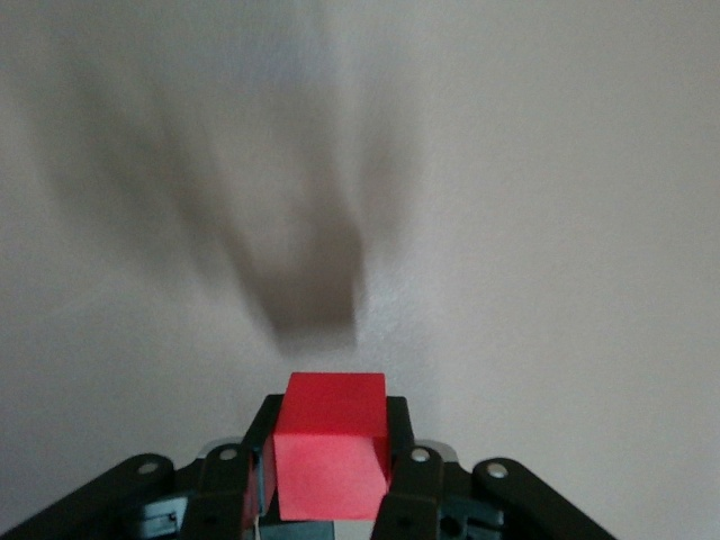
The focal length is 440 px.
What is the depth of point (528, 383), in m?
0.220
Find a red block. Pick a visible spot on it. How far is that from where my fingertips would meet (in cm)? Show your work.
Where the fingertips would meet: pixel (336, 439), depth ≈ 16.4 cm
Red block: pixel (331, 447), depth ≈ 13.2 cm
Ahead = object depth - fingertip depth = 13.2 - 16.4 = -3.2 cm
Right of the fingertips ≈ 0.1 cm
Down from the fingertips ≈ -1.0 cm
Straight-line distance = √(ahead² + right² + down²) = √((-3.2)² + 0.1² + (-1.0)²) = 3.4 cm
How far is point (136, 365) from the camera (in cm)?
19.8
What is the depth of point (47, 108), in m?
0.156
